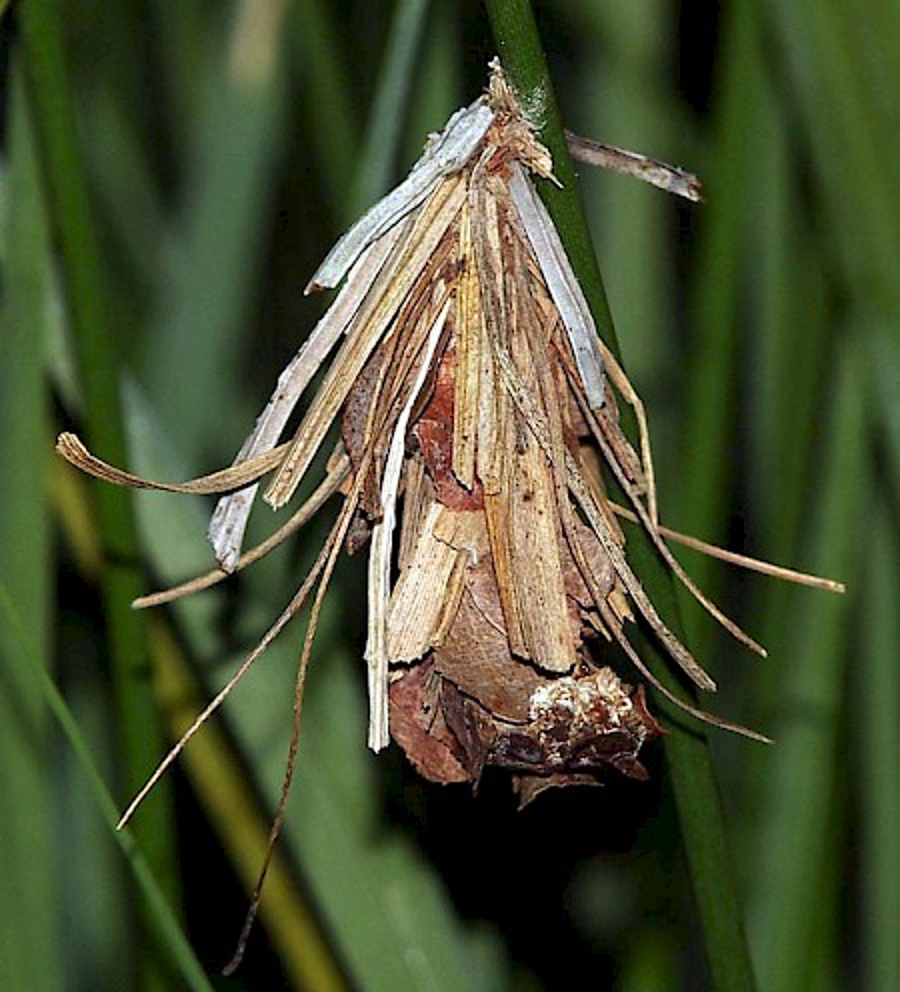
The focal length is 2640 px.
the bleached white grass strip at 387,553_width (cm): 0.1
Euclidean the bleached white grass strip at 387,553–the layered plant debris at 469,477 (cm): 0.7
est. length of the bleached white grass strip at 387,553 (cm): 2.1
